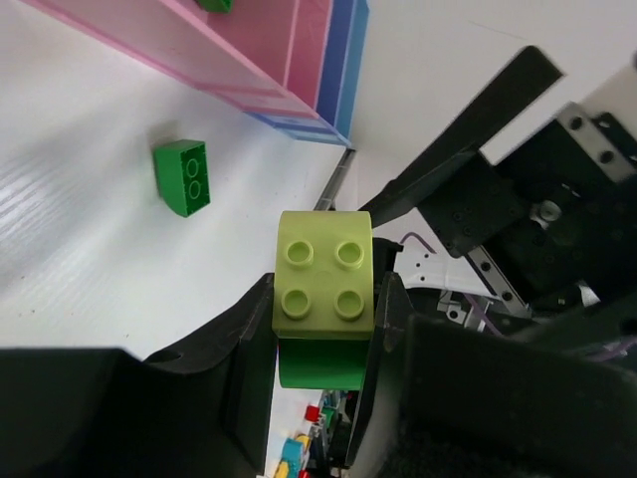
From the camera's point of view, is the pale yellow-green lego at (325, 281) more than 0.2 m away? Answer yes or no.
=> No
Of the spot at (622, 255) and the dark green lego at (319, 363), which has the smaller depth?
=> dark green lego at (319, 363)
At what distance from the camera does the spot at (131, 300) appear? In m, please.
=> 0.268
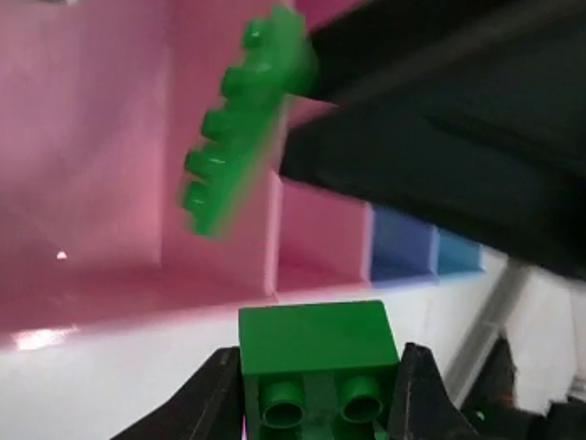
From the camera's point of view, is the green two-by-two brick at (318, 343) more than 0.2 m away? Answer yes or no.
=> No
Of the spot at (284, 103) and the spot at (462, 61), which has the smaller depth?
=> spot at (462, 61)
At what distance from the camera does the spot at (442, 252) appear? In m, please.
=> 0.444
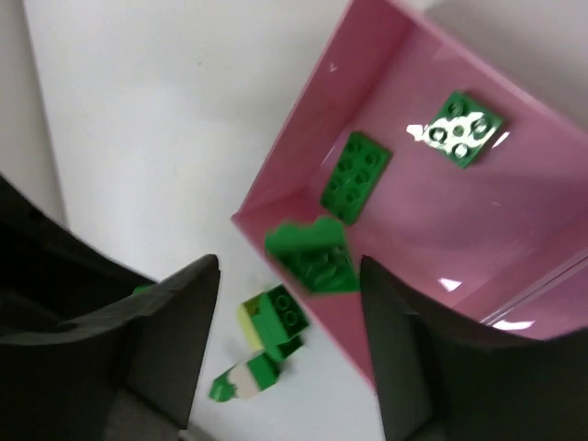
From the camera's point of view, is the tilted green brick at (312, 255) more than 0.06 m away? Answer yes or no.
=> Yes
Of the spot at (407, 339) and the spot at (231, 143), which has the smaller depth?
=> spot at (407, 339)
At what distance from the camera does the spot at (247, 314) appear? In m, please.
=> 0.342
